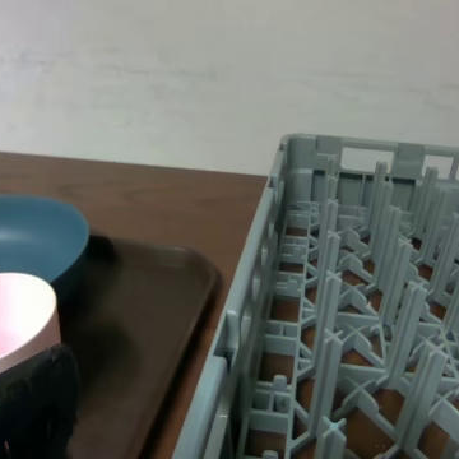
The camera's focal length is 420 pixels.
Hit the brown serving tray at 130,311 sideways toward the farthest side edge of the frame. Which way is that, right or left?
right
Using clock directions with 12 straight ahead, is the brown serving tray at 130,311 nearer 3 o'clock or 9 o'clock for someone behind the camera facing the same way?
9 o'clock
